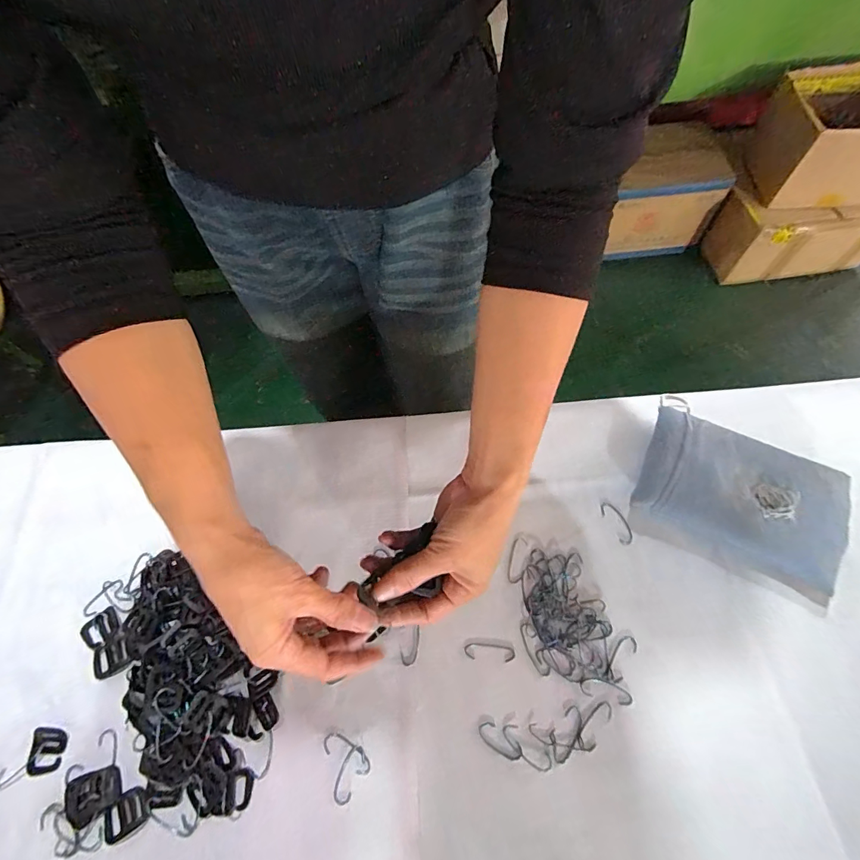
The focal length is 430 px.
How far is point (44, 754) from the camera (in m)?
0.337
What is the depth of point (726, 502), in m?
0.369
